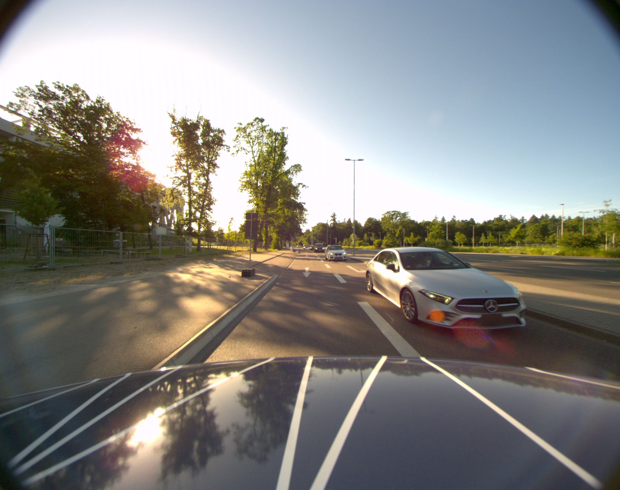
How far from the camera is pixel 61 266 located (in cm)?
1223

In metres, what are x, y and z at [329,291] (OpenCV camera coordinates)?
(0.67, 1.60, 7.88)

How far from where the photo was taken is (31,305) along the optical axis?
5.34m

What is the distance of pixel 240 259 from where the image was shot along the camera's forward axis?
2122 cm

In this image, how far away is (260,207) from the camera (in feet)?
110

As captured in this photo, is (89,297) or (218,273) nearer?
(89,297)

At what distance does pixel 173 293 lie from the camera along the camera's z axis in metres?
6.95

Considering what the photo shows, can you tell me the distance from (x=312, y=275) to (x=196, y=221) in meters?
23.0

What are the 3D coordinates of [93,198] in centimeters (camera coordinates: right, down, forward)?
(-2441, -547, 2437)

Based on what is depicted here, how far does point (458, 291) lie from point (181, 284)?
8964mm

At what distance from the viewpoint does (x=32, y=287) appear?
23.7 feet

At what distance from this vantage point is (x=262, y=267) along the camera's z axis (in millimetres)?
15908

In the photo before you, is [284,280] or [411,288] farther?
[284,280]

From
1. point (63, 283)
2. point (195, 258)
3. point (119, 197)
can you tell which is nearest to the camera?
point (63, 283)

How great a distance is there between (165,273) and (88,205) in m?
22.9

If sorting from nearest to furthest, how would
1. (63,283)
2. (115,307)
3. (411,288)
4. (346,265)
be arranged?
(411,288)
(115,307)
(63,283)
(346,265)

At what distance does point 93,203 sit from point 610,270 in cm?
4351

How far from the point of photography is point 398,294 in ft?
15.1

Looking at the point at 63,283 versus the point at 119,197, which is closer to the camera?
the point at 63,283

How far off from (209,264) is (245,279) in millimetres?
7667

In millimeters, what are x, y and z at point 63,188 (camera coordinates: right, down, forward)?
(-26067, -6184, 22958)

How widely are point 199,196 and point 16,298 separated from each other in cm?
2389

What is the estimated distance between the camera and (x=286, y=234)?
245 ft
